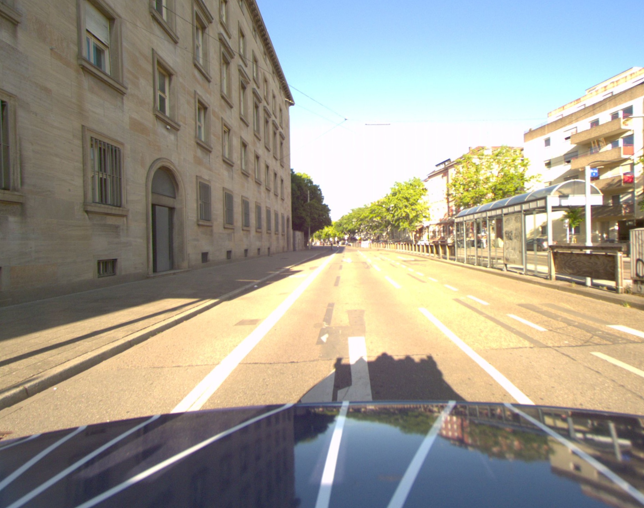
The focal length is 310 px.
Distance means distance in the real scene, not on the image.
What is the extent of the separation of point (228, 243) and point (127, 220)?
8783 mm

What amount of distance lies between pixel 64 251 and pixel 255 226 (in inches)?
669

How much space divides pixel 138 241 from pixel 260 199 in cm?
1613

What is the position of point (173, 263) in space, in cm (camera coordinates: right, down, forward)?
(-662, 42, 1459)

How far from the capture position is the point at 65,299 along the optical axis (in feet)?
28.9

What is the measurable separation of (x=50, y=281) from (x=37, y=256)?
741 mm

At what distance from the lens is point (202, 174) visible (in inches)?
652

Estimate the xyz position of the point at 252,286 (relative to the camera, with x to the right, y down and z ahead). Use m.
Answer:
(-2.56, 1.19, 11.81)

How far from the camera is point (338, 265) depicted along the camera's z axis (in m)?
20.4

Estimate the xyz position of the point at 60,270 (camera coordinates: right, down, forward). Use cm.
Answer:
(-676, 43, 870)

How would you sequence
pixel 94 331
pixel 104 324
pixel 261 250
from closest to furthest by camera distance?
pixel 94 331 → pixel 104 324 → pixel 261 250

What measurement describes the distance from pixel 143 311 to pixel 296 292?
428cm

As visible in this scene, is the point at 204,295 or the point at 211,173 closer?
the point at 204,295

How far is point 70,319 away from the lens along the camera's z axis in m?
6.90

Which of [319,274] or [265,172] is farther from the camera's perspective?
[265,172]

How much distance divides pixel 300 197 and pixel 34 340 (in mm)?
51152

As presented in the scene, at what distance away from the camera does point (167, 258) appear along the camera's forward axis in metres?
14.2

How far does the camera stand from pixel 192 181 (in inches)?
613

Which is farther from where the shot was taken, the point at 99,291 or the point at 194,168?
the point at 194,168

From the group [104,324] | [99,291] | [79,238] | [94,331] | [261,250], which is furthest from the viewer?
[261,250]

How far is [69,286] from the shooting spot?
895 cm

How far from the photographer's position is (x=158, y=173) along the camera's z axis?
13.3m

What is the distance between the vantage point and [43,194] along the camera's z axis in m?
8.27
